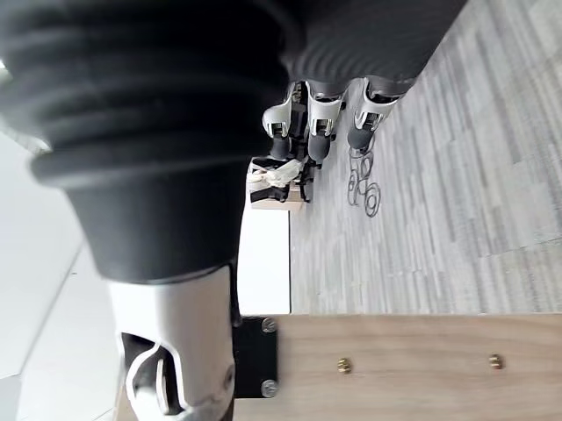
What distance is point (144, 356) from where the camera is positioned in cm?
7.1

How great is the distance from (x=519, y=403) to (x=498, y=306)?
2.862ft

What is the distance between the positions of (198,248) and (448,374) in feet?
0.554

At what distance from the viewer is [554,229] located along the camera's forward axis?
673 mm

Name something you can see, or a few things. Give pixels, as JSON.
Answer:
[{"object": "door", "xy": [396, 369]}]

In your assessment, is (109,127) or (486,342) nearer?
(109,127)

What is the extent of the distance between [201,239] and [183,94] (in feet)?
0.103

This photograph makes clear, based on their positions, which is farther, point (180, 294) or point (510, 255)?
point (510, 255)

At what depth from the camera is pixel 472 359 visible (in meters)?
0.155

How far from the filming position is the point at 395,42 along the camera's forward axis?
7.7 cm

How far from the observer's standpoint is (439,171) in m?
0.990

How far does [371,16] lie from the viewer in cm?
6.6

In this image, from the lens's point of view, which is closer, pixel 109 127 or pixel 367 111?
pixel 109 127

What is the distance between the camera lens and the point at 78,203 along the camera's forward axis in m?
0.060

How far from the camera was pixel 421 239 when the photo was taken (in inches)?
41.00

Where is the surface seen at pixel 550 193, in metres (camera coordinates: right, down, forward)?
(0.733, -0.071, 0.686)

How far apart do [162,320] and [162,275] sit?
1.2 cm

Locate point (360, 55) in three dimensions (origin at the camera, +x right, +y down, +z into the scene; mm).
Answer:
(26, -49, 79)
